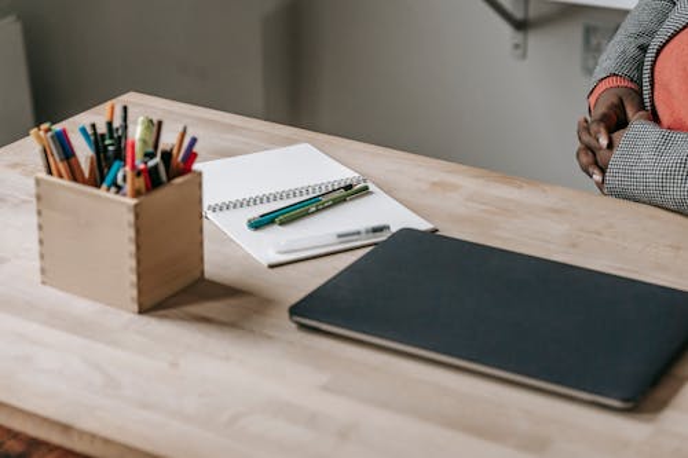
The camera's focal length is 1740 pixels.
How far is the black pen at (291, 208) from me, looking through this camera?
I'd estimate 188cm.
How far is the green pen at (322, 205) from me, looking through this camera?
I'd estimate 189cm.
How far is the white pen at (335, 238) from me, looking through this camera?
I'd estimate 182cm.
